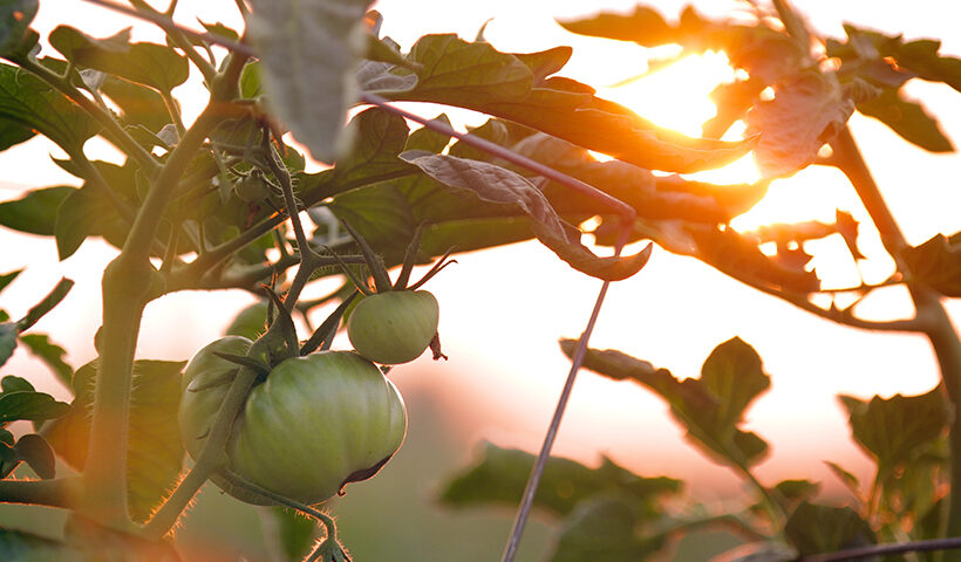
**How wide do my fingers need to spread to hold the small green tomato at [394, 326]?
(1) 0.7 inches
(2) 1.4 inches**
(2)

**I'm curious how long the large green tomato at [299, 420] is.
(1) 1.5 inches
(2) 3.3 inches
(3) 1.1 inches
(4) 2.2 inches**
(2)

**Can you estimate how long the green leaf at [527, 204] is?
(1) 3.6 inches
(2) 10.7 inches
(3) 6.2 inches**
(1)

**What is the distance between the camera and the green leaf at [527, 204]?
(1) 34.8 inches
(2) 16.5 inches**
(2)

